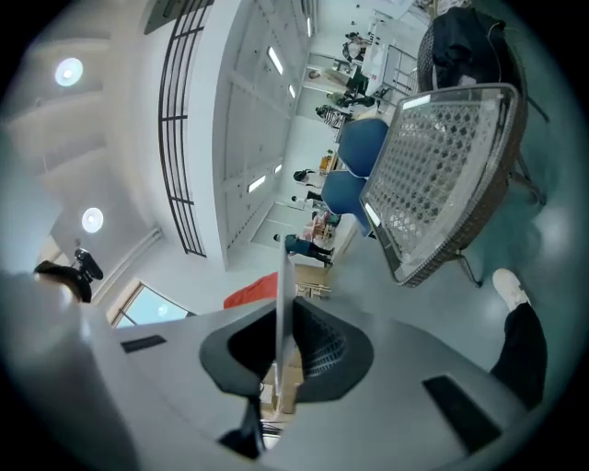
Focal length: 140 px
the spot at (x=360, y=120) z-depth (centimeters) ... 76
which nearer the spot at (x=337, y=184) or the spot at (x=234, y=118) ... spot at (x=337, y=184)
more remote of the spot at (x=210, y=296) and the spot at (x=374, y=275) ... spot at (x=210, y=296)
